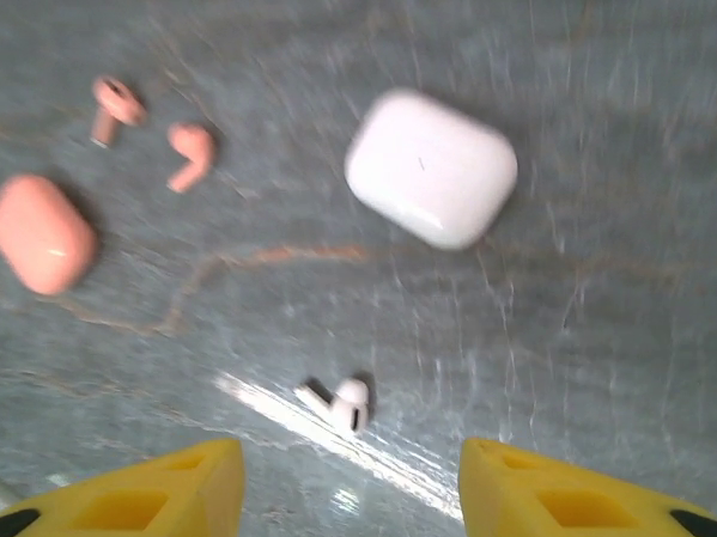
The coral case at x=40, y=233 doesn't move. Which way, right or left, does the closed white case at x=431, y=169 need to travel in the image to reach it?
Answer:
left
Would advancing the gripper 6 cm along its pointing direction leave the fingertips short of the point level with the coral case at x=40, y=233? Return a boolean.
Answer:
True
